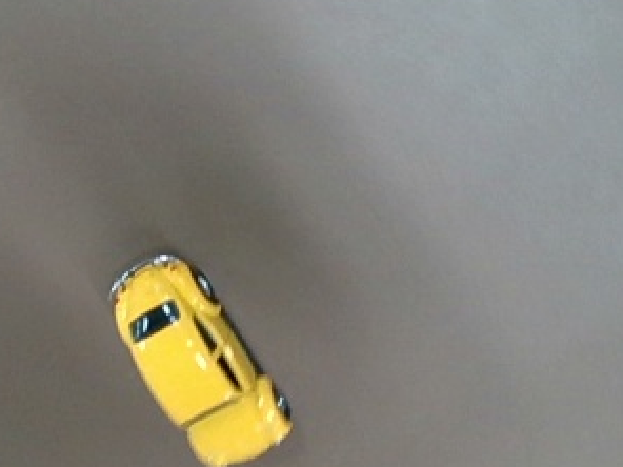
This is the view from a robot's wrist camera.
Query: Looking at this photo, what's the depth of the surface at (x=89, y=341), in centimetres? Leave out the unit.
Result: 39.6
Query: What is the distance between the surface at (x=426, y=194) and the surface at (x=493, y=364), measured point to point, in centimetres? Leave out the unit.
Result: 8.7
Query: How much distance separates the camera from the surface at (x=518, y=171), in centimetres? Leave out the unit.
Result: 37.2
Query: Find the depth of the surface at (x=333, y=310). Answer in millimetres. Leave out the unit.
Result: 389
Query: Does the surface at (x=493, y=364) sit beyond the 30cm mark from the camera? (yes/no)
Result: Yes
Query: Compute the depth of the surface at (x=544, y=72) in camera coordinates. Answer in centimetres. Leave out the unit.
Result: 36.1
